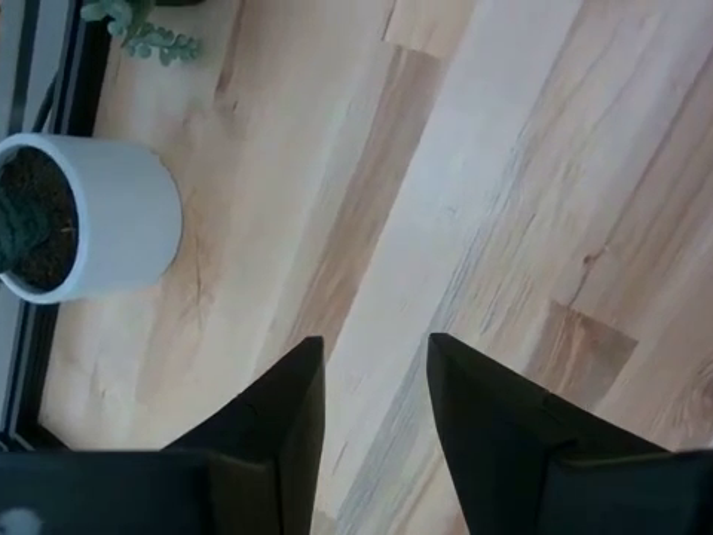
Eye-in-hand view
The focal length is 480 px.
Prompt: So how far away from us is the pot near (88, 223) in this picture?
Response: 24.9 centimetres

Prompt: Straight-line distance, pixel (498, 465) to pixel (385, 409)?
Response: 21.0 centimetres

Prompt: What's the as-the-crow-flies distance from the pot near (88, 223) to pixel (23, 294)?
Response: 7.3 centimetres

Prompt: Give me the depth of pixel (31, 277).
Response: 27.8 centimetres

Prompt: How much farther from the viewer is pixel (385, 409) than pixel (487, 366)?
Response: 18.9 centimetres

Prompt: How far away from the viewer does pixel (504, 198) sit?
Response: 23.6 centimetres

Prompt: From the camera, how far is pixel (498, 465)?
Response: 7.2 centimetres

Prompt: depth of pixel (23, 294)
Response: 27.4 centimetres

